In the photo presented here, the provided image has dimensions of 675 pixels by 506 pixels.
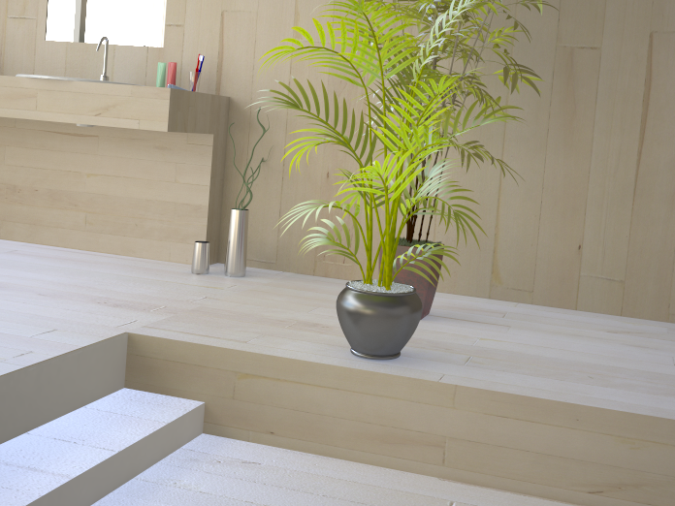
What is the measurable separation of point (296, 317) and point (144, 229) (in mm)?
1273

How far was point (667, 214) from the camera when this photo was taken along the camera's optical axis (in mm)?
3383

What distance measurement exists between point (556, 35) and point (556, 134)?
1.35ft

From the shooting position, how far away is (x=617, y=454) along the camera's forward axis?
87.7 inches

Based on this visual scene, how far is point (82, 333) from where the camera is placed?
2618 millimetres

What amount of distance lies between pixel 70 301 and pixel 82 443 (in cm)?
90

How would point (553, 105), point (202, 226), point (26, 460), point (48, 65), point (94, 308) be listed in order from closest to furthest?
1. point (26, 460)
2. point (94, 308)
3. point (553, 105)
4. point (202, 226)
5. point (48, 65)

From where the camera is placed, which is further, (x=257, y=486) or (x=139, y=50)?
(x=139, y=50)

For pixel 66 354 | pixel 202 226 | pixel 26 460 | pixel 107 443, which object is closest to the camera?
pixel 26 460

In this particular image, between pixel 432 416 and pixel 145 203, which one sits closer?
pixel 432 416

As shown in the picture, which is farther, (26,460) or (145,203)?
(145,203)

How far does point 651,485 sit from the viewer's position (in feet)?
7.25

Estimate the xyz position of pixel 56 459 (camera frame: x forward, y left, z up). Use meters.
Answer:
(2.13, 0.66, -0.48)

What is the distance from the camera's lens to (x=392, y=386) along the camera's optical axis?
2412mm

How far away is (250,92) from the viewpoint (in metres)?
3.92

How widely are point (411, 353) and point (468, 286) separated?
1.10m

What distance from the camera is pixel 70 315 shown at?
112 inches

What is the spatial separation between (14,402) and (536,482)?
135cm

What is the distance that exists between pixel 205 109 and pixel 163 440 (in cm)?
176

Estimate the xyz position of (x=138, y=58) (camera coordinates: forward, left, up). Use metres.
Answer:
(4.10, 0.95, 0.93)

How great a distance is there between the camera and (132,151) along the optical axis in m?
4.00

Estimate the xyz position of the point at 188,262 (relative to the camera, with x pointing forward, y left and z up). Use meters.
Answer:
(3.97, 0.67, -0.04)

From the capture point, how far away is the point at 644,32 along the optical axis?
333 cm
